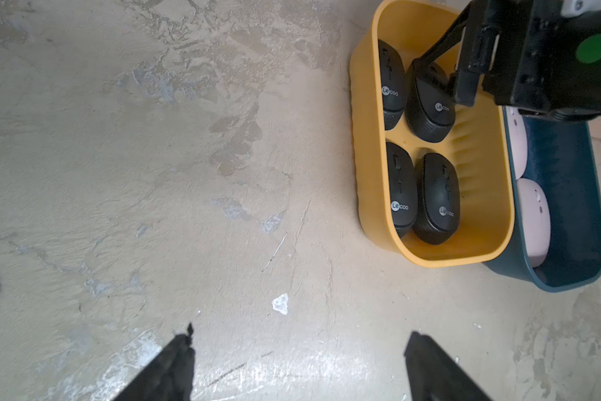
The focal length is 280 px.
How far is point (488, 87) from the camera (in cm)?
20.9
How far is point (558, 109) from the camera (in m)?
0.191
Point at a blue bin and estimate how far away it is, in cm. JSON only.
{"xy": [560, 166], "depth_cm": 39.0}
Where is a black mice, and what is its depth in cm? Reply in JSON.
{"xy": [436, 222], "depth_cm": 29.3}
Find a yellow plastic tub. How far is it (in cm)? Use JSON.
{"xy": [411, 21], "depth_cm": 30.9}
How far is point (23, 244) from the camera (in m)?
0.200
